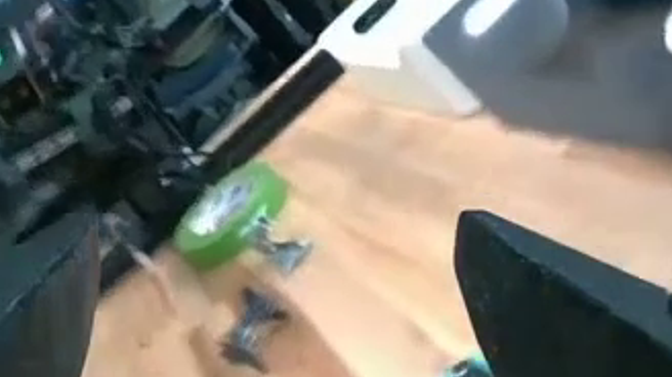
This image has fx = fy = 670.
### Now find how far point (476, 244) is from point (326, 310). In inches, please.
14.1

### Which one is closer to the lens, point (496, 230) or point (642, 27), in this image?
point (496, 230)

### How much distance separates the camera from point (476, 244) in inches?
4.2

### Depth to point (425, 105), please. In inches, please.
22.3

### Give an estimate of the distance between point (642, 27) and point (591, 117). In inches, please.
5.4

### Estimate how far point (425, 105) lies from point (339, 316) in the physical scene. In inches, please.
8.2

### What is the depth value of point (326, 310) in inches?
18.0

